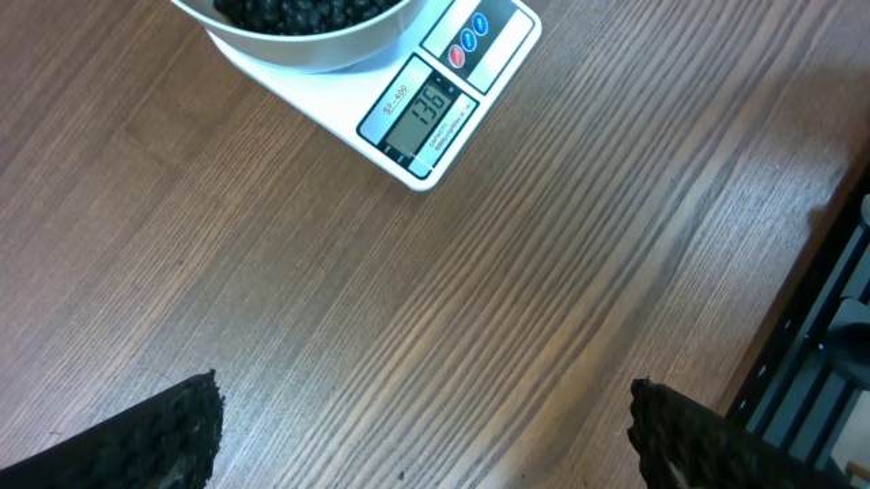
- the bowl located at <328, 52> from gripper fingertips: 187 mm
- TCP lateral offset to the scale located at <403, 103>: 22 mm left
- the scale located at <403, 103> forward distance from tips along the gripper's pointing direction: 225 mm
- the scale located at <403, 103> offset above or below gripper aim (wrist camera): 29 mm up
